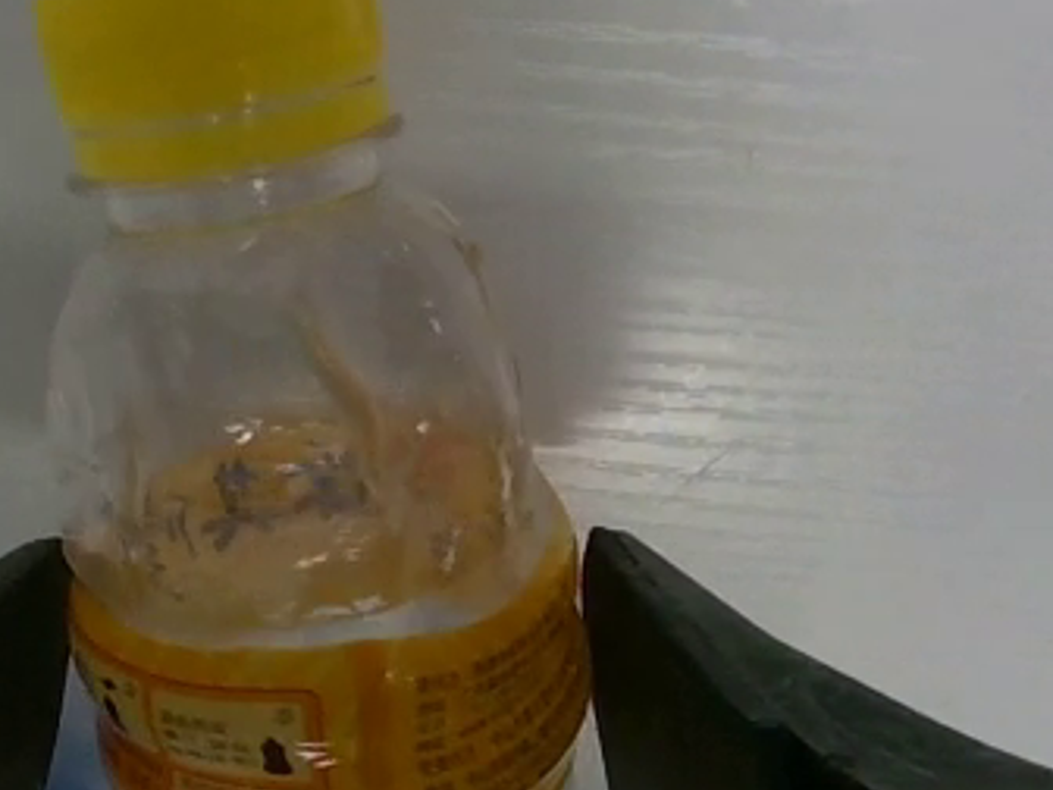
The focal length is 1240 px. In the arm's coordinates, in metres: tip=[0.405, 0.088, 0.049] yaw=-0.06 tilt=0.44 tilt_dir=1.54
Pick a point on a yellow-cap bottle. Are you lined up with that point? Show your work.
Yellow-cap bottle: at (302, 547)
Spot straight below the gripper: (326, 557)
Gap right in the picture: about 0.000 m
Gap up in the picture: about 0.018 m
Picture right, in the arm's axes = (cos(yaw), sin(yaw)) = (cos(-0.06), sin(-0.06)) = (0.998, -0.060)
Picture up, in the arm's axes = (-sin(yaw), cos(yaw)) = (0.060, 0.998)
Move = gap right * picture right + gap up * picture up = 0.000 * (0.998, -0.060) + 0.018 * (0.060, 0.998) = (0.001, 0.018) m
New position = tip + move = (0.405, 0.088) + (0.001, 0.018) = (0.406, 0.106) m
Distance to move = sqrt(0.001^2 + 0.018^2) = 0.018 m
Lined up (within 0.02 m)? 0.018 < 0.02, so yes
